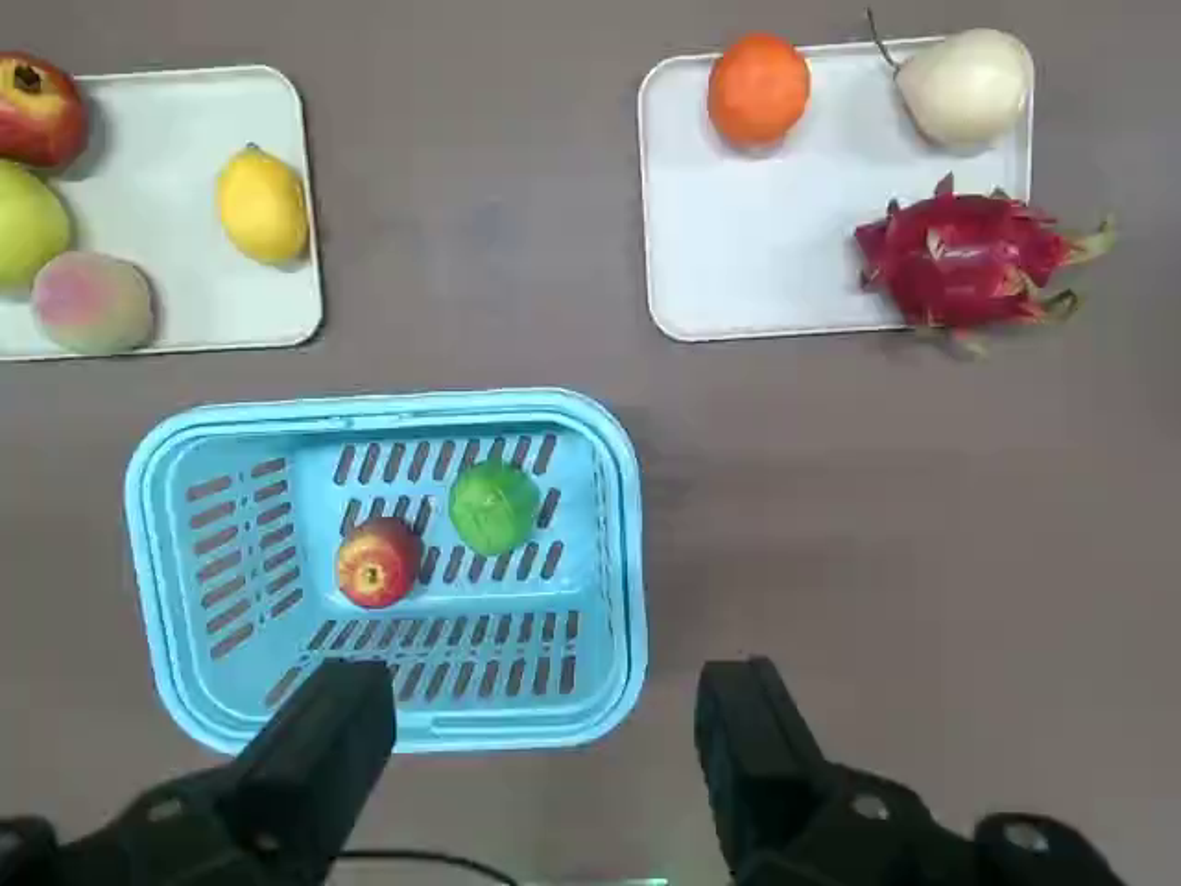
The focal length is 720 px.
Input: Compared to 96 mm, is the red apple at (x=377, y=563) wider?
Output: No
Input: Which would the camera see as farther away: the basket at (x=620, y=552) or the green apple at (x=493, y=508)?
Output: The green apple
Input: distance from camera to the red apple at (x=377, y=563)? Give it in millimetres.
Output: 571 mm
